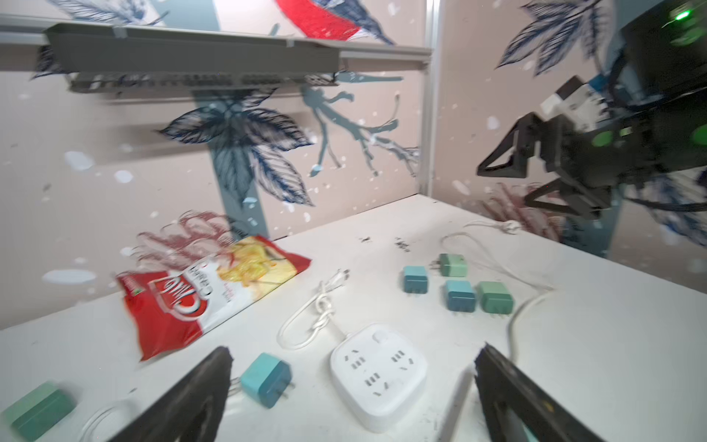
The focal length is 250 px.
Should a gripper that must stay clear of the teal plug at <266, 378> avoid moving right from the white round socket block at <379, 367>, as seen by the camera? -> no
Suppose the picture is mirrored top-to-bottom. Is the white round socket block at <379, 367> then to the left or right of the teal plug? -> right
